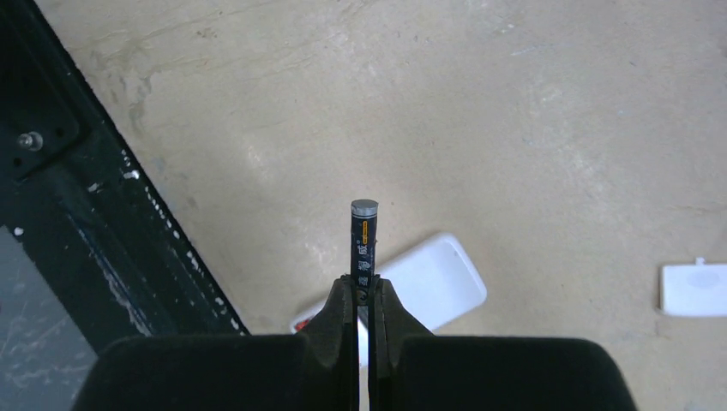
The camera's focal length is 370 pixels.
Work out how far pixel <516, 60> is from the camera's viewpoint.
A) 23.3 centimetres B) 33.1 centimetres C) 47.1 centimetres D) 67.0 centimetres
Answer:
A
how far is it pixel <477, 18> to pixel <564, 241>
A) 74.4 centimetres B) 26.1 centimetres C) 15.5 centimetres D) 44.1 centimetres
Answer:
C
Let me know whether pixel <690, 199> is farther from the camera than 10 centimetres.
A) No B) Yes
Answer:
B
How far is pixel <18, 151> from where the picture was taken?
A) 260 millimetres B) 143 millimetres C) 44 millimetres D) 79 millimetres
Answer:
A
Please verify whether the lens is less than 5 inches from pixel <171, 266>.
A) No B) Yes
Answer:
A
